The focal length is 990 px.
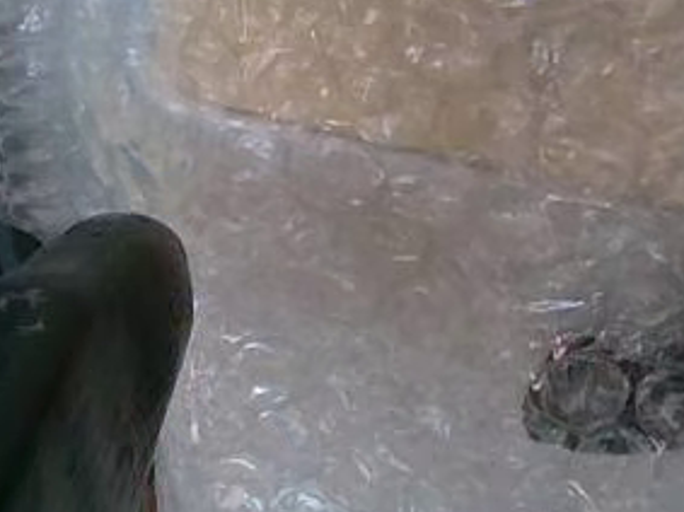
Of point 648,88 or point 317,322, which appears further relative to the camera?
point 317,322

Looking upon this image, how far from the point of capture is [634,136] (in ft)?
0.317

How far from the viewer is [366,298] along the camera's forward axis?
0.120 metres

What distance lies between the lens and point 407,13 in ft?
0.315

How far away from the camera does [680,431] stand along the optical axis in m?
0.116

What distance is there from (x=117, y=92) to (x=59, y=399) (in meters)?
0.058

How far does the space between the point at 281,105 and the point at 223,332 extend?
3.8 centimetres

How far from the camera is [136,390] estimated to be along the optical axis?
95 mm

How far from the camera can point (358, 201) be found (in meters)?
0.111

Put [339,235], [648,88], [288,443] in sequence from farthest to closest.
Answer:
[288,443] > [339,235] > [648,88]

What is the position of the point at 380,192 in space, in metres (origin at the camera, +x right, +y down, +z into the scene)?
(0.005, -0.007, 0.109)

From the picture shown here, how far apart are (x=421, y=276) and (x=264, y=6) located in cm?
3.7

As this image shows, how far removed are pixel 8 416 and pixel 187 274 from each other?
5.5 centimetres

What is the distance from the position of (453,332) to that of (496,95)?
0.033 m

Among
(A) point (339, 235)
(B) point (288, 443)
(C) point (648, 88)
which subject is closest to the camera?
(C) point (648, 88)

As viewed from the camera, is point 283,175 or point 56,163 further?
point 56,163

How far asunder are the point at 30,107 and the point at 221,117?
0.035 meters

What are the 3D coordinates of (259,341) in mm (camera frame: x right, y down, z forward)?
(-11, 11, 131)

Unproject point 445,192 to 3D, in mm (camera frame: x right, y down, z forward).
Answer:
(12, -7, 107)

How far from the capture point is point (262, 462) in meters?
0.145

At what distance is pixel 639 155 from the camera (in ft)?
0.321

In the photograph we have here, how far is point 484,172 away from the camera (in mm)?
104

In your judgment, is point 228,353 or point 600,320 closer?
point 600,320
